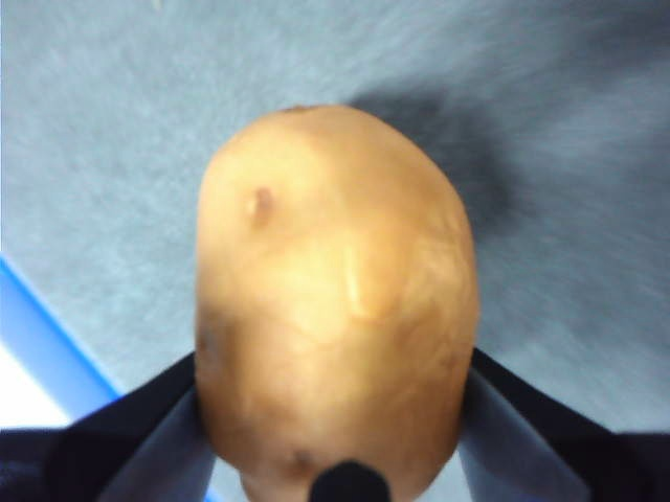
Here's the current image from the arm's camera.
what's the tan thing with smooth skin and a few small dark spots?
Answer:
a potato
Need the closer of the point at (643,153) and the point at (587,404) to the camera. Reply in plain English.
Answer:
Of the point at (587,404) and the point at (643,153), the one nearer the lens is the point at (643,153).
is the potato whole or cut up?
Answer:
whole
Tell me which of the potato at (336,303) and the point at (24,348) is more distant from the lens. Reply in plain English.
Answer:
As for the potato at (336,303) and the point at (24,348), the farther away is the point at (24,348).
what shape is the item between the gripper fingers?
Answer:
rounded, lumpy oval
